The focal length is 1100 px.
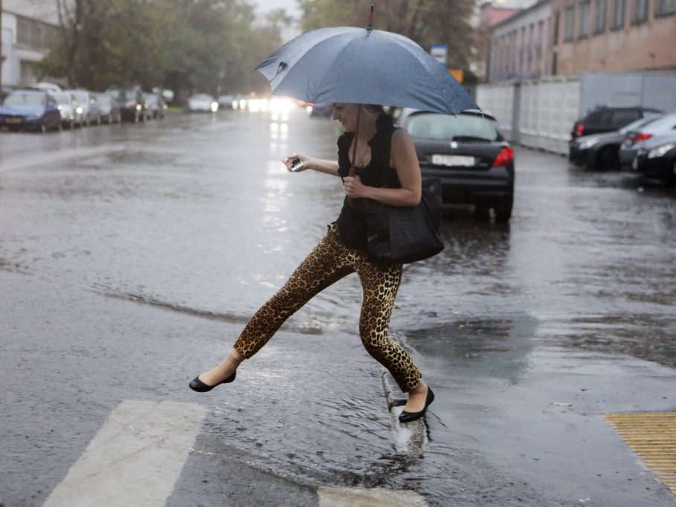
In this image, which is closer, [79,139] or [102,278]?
[102,278]

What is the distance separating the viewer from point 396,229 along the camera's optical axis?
16.8ft

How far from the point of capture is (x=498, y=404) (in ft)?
19.4

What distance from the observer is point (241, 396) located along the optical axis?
5.84 meters

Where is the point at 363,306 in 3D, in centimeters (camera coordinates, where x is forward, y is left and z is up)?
(541, -13, -26)

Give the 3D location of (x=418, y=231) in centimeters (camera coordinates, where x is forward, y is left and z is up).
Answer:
(518, -38, 10)

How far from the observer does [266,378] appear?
6.26m

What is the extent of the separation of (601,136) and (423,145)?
1529cm

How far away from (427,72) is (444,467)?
1803mm

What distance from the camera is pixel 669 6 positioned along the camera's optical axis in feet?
139

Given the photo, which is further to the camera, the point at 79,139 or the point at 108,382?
the point at 79,139

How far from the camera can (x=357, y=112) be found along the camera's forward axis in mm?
5150

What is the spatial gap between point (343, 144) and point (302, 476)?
63.1 inches

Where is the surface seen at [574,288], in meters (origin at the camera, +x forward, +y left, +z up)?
(9.89, -2.12, -0.31)

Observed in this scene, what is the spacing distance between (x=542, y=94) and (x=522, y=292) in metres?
30.7

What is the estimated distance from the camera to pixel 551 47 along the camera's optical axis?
63.1 metres

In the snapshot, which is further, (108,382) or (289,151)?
(289,151)

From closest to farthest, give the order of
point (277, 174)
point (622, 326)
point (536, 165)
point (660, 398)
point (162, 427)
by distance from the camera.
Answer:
point (162, 427), point (660, 398), point (622, 326), point (277, 174), point (536, 165)

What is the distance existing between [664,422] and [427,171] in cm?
933

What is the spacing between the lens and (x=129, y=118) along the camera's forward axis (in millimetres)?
59242

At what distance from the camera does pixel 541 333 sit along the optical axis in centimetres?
790

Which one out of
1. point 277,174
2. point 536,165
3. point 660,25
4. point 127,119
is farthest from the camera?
point 127,119

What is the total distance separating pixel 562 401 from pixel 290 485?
6.94 feet
